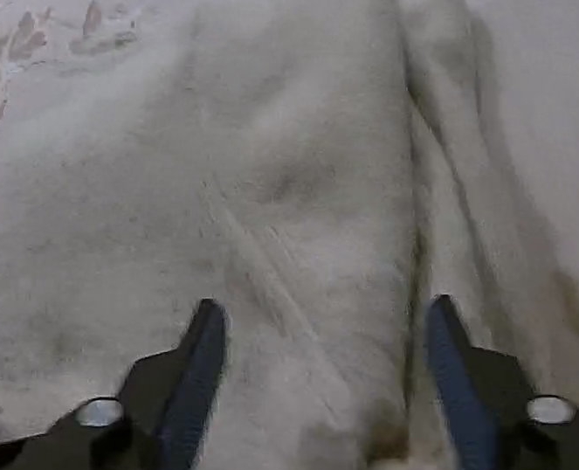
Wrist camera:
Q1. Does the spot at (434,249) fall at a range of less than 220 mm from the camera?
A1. yes

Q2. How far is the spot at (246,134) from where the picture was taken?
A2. about 191 mm

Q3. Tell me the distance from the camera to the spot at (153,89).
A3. about 219 mm

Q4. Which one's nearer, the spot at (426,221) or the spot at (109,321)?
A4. the spot at (426,221)

